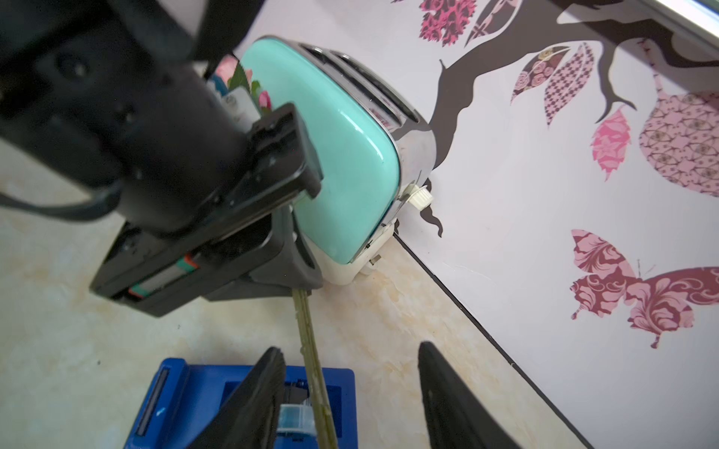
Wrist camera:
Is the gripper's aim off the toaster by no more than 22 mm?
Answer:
No.
